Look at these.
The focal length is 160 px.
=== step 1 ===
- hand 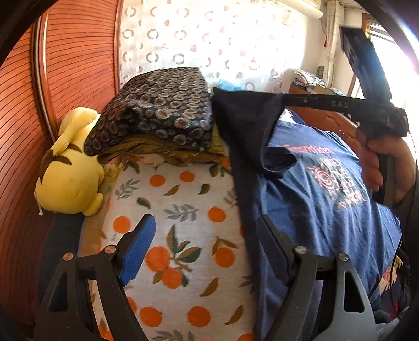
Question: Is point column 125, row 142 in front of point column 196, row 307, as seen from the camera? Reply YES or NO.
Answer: NO

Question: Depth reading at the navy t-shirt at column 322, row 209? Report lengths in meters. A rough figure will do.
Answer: Its depth is about 0.20 meters.

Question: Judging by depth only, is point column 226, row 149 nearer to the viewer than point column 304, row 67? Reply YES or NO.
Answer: YES

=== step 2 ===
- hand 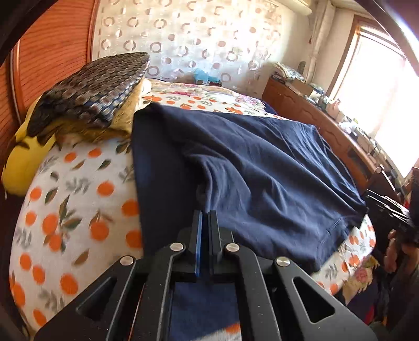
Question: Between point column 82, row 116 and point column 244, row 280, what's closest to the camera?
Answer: Looks like point column 244, row 280.

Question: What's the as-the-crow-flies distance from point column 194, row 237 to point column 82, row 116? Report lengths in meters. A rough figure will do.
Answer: Best guess: 0.19 meters.

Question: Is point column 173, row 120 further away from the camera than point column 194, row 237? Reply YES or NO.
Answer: YES

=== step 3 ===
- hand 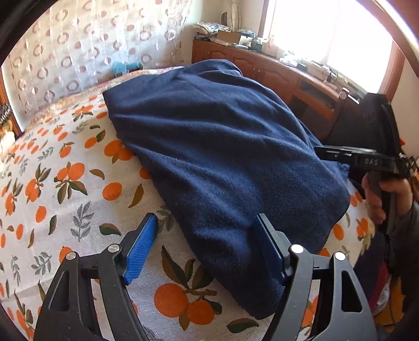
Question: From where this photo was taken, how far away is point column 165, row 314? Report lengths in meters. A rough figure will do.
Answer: Maybe 0.08 meters.

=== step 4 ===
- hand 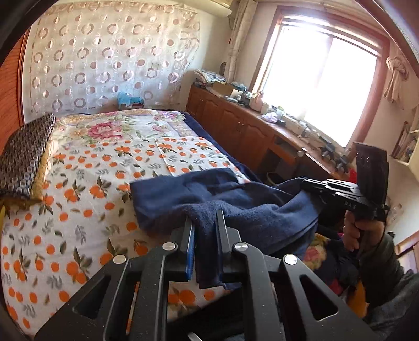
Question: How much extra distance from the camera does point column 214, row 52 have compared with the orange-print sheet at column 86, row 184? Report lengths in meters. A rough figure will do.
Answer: Around 1.56 meters, I think.

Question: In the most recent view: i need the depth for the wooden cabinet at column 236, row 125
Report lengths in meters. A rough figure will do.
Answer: About 1.61 meters.

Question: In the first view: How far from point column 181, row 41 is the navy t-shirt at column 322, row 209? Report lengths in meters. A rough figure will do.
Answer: 2.00 meters or so.

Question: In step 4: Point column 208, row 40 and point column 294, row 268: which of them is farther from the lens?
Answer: Point column 208, row 40, it's more distant.

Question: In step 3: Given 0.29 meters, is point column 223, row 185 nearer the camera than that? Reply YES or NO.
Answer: YES

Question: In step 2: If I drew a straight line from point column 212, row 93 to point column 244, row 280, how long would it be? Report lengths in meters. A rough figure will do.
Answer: About 1.32 meters.

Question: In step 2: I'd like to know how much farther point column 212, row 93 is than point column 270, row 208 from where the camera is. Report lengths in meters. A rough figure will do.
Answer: Point column 212, row 93 is 1.00 meters farther back.

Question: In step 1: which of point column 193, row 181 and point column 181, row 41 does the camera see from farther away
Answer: Looks like point column 181, row 41.

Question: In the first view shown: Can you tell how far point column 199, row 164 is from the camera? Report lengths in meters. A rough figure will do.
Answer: Looks like 0.23 meters.

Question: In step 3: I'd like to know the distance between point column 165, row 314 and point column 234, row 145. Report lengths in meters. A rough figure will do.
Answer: Estimated: 0.15 meters.

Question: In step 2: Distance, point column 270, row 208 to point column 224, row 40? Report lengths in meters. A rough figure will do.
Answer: It's about 2.05 meters.

